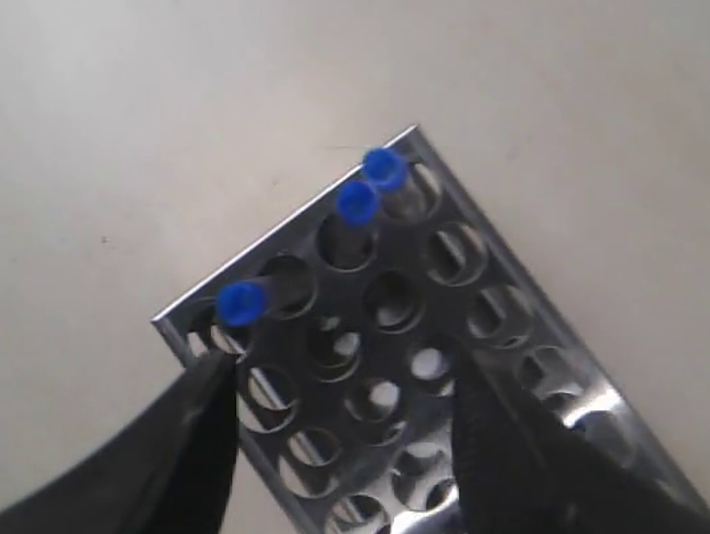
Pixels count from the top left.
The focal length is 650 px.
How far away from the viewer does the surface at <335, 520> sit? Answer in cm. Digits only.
22.0
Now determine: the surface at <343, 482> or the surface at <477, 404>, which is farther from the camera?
surface at <343, 482>
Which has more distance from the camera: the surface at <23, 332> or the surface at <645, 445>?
surface at <23, 332>
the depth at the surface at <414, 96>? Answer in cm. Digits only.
30.6
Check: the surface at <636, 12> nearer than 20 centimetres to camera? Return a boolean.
false
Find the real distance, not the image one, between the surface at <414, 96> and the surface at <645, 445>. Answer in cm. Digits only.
17.7
